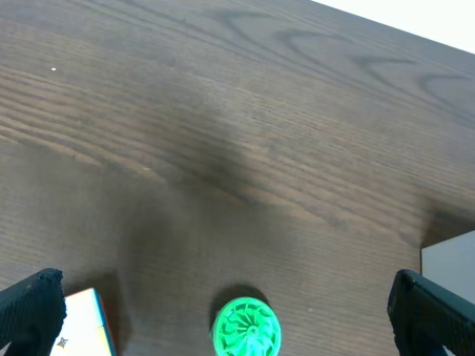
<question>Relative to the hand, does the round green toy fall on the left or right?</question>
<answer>Pretty sure it's right.</answer>
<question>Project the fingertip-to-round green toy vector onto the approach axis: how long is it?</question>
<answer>Looks like 10.4 cm.</answer>
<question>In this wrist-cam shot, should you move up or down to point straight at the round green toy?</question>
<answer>Down, in its own frame.</answer>
